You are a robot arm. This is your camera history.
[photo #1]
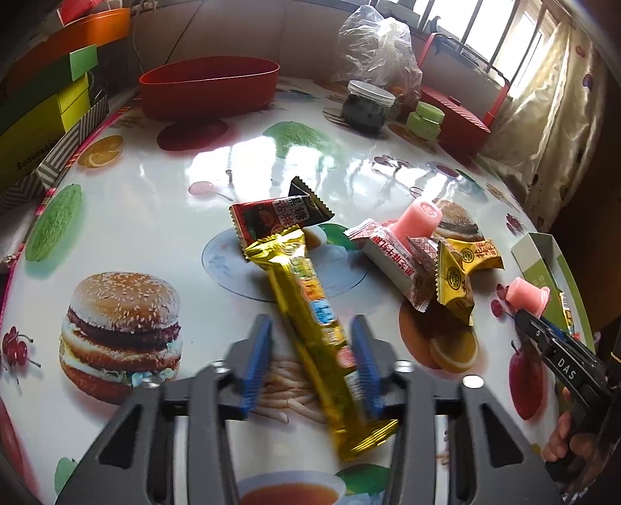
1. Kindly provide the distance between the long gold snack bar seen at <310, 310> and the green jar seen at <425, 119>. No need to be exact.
37 centimeters
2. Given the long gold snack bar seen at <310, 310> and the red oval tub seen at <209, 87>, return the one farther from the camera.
the red oval tub
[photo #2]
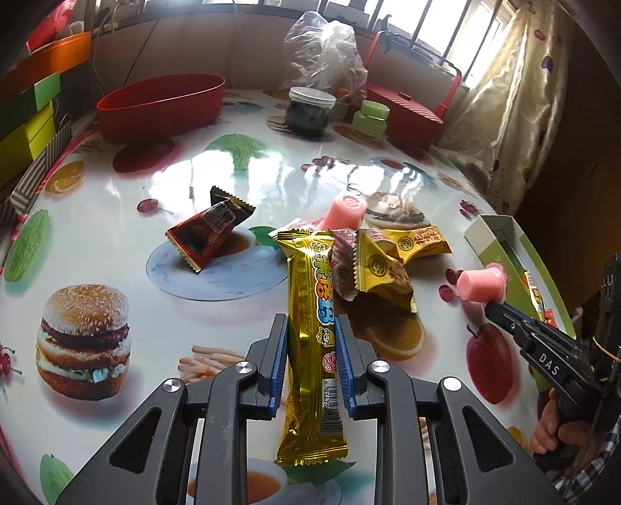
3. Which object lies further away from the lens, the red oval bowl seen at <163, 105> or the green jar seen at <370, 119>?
the green jar
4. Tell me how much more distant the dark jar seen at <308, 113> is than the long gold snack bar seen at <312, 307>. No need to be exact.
18 centimeters
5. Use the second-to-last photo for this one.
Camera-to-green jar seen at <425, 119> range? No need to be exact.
30 centimeters
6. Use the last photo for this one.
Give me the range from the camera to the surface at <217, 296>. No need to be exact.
15 centimeters
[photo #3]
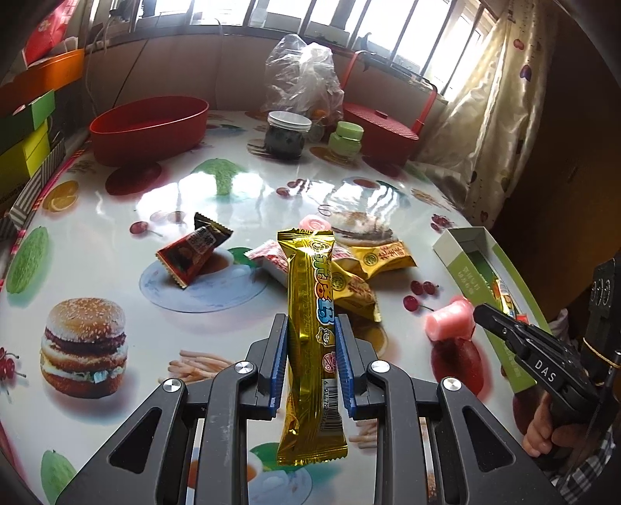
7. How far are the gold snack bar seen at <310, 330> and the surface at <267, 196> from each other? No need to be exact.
20 centimeters
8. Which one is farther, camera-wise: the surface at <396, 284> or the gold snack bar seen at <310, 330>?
the surface at <396, 284>
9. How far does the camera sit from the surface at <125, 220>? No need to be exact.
19 centimeters
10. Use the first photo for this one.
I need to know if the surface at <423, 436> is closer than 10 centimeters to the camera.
yes
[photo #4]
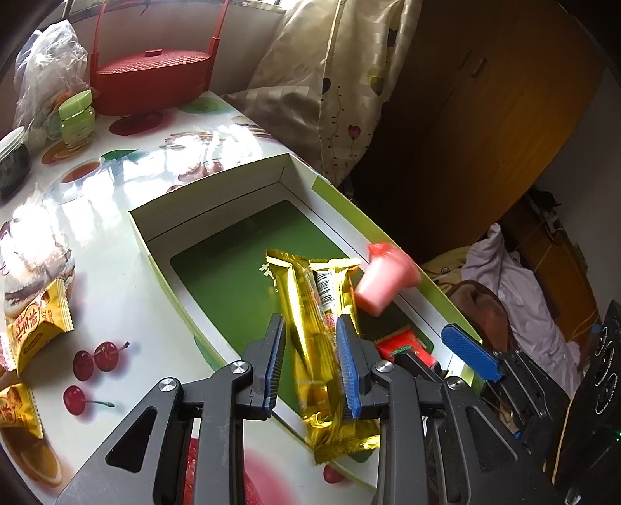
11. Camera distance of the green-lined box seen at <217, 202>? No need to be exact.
18 centimeters
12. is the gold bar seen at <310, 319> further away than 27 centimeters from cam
no
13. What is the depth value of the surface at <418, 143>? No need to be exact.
69 centimeters
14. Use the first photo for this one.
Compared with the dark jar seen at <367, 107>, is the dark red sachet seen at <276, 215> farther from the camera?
no
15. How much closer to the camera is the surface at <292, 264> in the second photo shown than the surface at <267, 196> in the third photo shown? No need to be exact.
15 centimeters
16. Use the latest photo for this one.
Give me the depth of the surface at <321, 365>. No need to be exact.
11 centimeters
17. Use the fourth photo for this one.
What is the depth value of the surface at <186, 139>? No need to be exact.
23 centimeters
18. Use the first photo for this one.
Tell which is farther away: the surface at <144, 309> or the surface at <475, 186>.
the surface at <475, 186>
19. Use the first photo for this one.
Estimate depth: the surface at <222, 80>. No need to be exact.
20 centimeters
